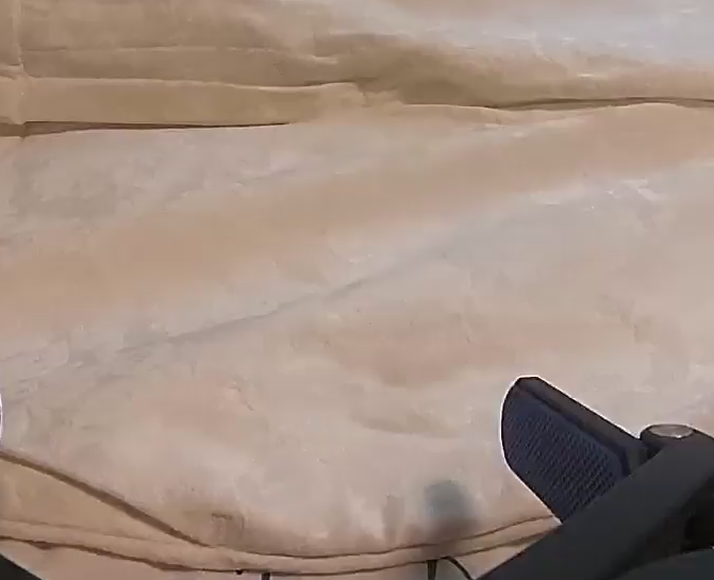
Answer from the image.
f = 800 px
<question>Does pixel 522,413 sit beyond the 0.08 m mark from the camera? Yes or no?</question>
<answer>Yes.</answer>
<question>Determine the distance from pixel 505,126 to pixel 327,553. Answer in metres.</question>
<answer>0.197 m.</answer>
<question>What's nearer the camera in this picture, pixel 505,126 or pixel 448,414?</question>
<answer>Pixel 448,414.</answer>
